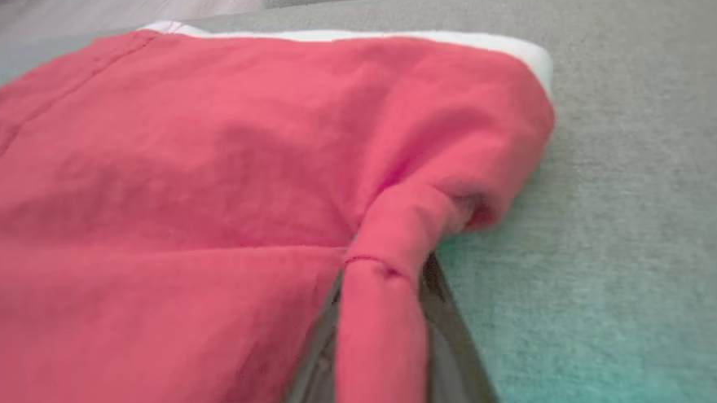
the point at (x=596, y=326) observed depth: 9.1 cm
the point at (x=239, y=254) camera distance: 9.7 cm
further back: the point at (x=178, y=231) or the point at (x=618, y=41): the point at (x=618, y=41)
